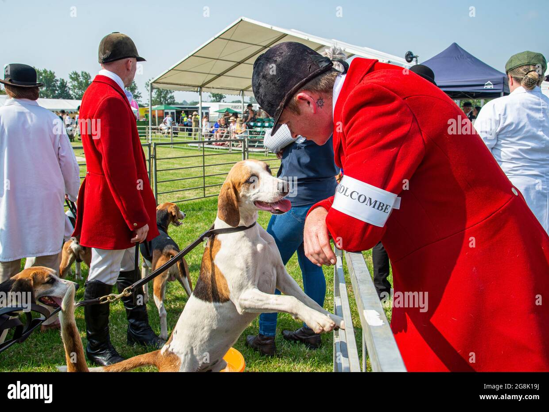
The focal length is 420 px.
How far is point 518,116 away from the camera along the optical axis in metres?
3.47

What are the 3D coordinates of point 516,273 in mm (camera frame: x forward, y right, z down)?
(1234, 712, 199)

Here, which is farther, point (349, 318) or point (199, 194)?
point (199, 194)

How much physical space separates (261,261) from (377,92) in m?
1.56

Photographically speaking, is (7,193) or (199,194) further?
(199,194)

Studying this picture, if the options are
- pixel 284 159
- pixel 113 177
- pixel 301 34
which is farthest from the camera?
pixel 301 34

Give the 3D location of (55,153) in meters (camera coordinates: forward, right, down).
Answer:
(3.86, -2.02, -0.49)

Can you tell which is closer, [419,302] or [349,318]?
[419,302]

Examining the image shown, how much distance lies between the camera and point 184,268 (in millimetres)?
4501

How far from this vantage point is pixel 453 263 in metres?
1.25

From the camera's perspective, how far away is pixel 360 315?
122 centimetres

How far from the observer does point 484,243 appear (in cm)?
123

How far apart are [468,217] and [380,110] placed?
1.36 feet

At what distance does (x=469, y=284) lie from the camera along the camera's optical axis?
1.25 m

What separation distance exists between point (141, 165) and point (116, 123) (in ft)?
1.52

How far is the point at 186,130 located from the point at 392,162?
37.3 meters

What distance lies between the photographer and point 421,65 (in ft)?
13.3

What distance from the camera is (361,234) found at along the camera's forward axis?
1170 mm

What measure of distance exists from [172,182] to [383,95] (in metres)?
12.4

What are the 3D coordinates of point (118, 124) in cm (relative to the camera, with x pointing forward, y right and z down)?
(305, -113, -59)

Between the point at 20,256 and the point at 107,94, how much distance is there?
1.85 m

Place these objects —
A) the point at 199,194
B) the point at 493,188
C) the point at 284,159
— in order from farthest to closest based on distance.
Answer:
the point at 199,194 > the point at 284,159 > the point at 493,188

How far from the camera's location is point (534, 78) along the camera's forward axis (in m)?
3.45
